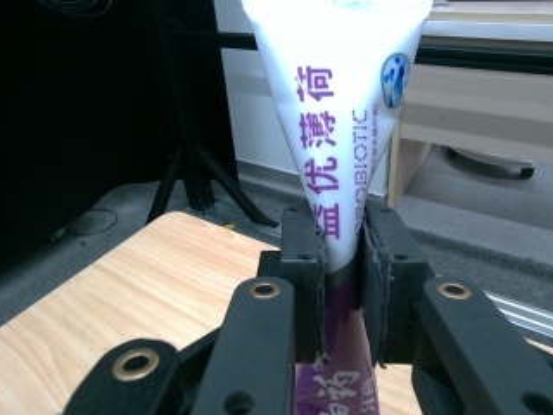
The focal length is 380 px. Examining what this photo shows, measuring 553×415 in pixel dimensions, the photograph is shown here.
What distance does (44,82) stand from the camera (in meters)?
1.232

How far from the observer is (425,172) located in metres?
1.636

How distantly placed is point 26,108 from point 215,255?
1.082 m

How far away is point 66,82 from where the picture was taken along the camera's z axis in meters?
1.285

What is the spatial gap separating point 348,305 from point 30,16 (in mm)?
1402

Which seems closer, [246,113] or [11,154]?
[11,154]

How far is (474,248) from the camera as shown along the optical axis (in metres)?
1.221

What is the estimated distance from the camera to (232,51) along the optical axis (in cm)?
148.8

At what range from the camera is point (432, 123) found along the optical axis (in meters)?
1.201

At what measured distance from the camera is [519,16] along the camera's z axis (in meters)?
0.807

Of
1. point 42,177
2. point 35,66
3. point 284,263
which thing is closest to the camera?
point 284,263

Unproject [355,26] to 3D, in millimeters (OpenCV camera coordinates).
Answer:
(16, -36, 73)

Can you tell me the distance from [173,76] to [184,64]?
0.076m

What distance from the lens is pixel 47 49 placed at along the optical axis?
1.204 metres

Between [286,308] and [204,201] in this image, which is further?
[204,201]

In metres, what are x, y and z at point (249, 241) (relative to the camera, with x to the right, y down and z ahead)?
(-0.034, 0.045, 0.499)

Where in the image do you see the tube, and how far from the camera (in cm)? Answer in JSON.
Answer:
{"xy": [336, 121], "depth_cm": 7.9}
